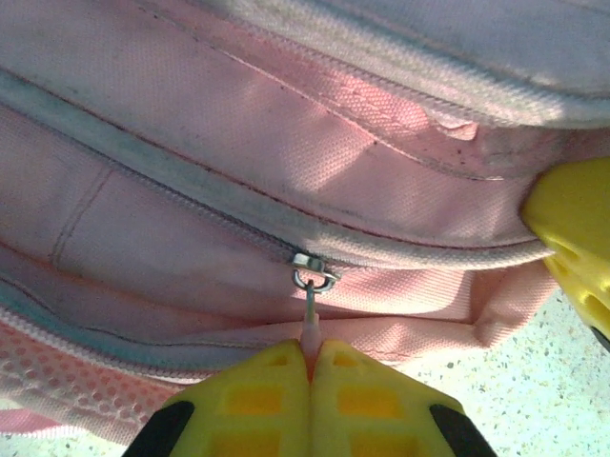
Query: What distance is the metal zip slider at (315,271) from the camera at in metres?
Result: About 0.092 metres.
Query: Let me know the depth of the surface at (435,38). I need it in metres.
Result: About 0.071 metres.
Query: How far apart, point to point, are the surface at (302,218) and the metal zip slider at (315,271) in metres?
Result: About 0.014 metres.
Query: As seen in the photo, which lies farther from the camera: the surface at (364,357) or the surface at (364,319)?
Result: The surface at (364,319).
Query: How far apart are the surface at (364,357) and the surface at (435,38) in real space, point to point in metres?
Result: About 0.067 metres.
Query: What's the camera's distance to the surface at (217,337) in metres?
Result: About 0.100 metres.
